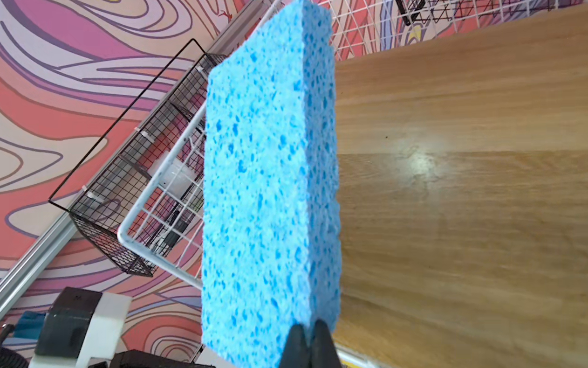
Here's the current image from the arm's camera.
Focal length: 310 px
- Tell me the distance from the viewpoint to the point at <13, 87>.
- 47.3 centimeters
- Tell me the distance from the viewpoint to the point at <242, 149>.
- 11.9 centimeters
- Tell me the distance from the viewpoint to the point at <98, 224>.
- 57.9 centimeters
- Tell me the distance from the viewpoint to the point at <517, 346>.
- 10.3 centimeters
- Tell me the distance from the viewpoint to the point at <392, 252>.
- 14.3 centimeters
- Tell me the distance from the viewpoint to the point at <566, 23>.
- 15.6 centimeters
